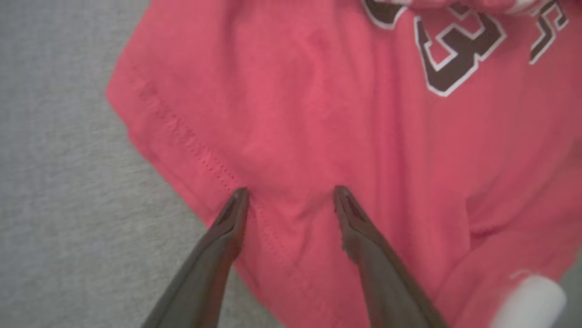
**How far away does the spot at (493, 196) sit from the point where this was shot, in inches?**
About 4.3 in

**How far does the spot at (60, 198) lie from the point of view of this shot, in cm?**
About 9.1 cm

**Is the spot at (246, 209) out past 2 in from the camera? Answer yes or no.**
Yes

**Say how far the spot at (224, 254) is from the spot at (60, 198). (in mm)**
About 81 mm

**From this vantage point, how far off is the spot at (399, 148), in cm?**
About 10.3 cm

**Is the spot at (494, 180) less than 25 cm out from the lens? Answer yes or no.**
Yes

